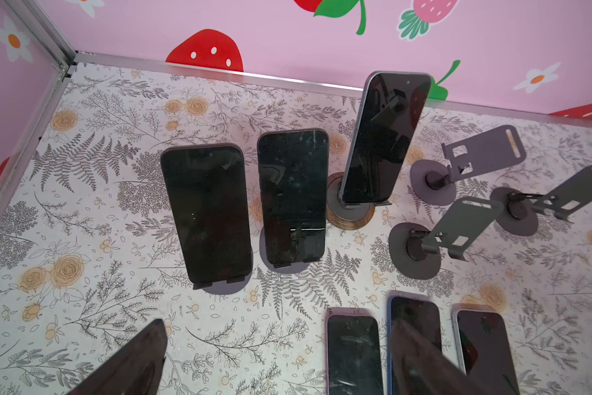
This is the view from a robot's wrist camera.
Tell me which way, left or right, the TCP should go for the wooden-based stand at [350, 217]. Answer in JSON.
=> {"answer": "right"}
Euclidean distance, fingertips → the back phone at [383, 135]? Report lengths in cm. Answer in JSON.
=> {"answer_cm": 23.6}
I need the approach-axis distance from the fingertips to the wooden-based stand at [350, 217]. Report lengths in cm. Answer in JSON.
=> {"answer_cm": 24.7}
